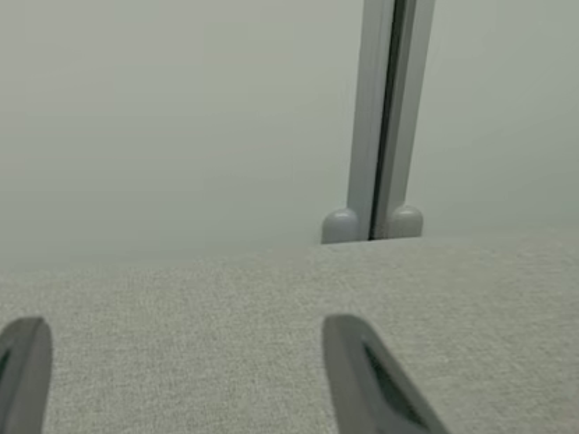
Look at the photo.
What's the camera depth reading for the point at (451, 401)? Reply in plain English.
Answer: The point at (451, 401) sits about 287 millimetres away.
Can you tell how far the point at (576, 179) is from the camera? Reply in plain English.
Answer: It's 819 millimetres away.
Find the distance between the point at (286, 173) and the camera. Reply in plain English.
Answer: I'd say 748 millimetres.
